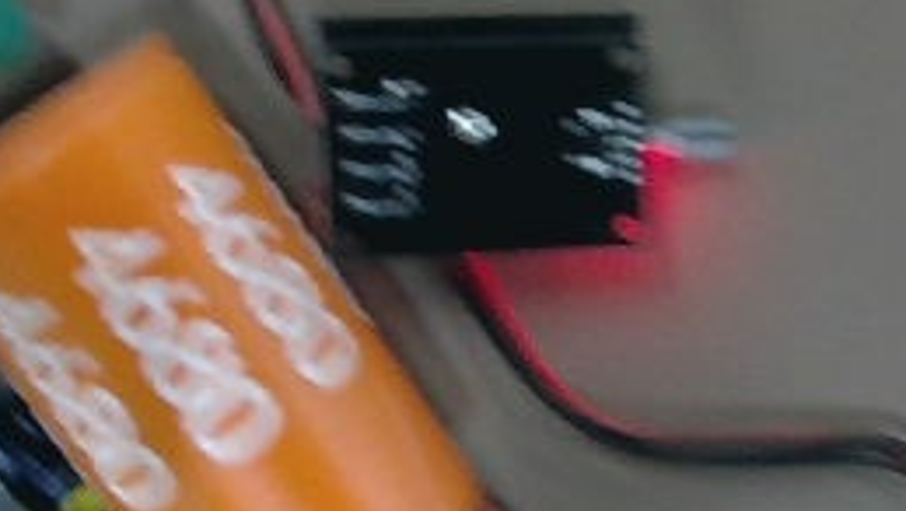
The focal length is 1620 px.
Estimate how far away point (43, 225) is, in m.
0.217
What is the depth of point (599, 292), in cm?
25.8
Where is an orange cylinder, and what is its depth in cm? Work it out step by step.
Position in the image: (117, 246)
Opposite edges: (73, 458), (330, 270)
Size in pixels = sqrt((330 - 73)^2 + (458 - 270)^2) = 318 px
True size ≈ 4.4 cm
Distance = focal length * true size / size in pixels = 1620 * 4.4 / 318 = 22.4 cm
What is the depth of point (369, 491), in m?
0.225
